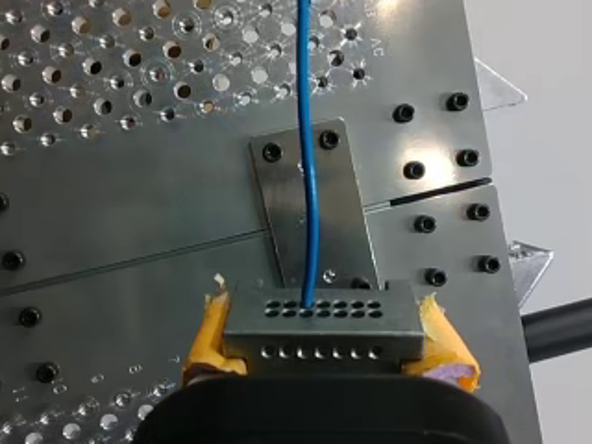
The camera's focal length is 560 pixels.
| range to the desk at 89,230 | 289 mm |
| distance from point 320,221 to the desk at 89,230 | 118 mm |
| distance from camera to point 520,278 | 322 mm |
| farther object (point 585,119 | point 346,258) | point 585,119 |
